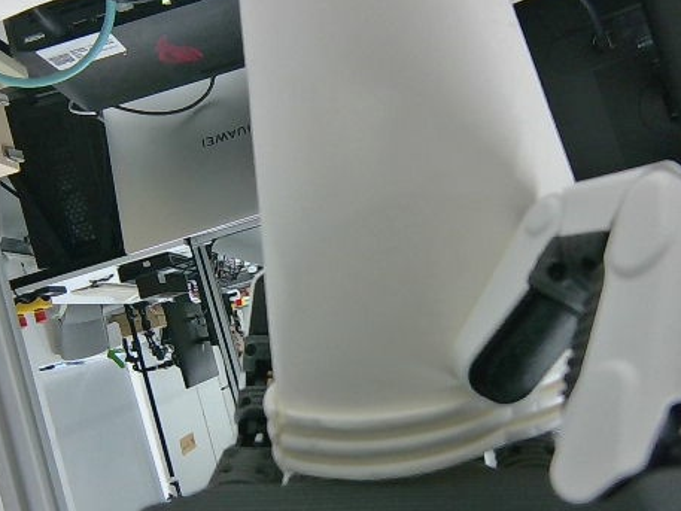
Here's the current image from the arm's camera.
What distance is the spot at pixel <632, 67> from the camera at? Reply in plain English. Its depth is about 68 cm.
From where this photo was taken, how far away is the spot at pixel <361, 76>? Reply in plain English. About 14 cm from the camera.
Locate a white paper cup with one point. <380, 169>
